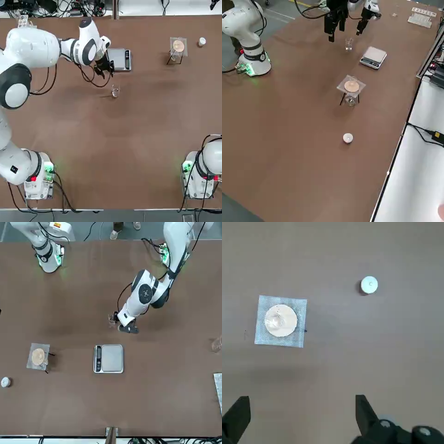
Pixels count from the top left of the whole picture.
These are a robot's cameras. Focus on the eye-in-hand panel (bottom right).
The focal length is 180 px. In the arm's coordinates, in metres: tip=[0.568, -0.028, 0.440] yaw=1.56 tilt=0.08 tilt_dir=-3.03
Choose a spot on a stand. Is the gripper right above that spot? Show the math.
Stand: at (279, 321)
Where the gripper would land: (313, 345)
Error right in the picture ≈ -0.082 m
Error up in the picture ≈ 0.077 m
Picture right, in the arm's axes = (cos(yaw), sin(yaw)) = (cos(1.56), sin(1.56)) = (0.011, 1.000)
Picture up, in the arm's axes = (-sin(yaw), cos(yaw)) = (-1.000, 0.011)
Move = error right × picture right + error up × picture up = -0.082 × (0.011, 1.000) + 0.077 × (-1.000, 0.011) = (-0.078, -0.081) m
Target = tip + move = (0.568, -0.028) + (-0.078, -0.081) = (0.490, -0.109) m
Length of the move = √((-0.078)² + (-0.081)²) = 0.112 m
Lined up (within 0.02 m)? 0.112 ≥ 0.02, so no
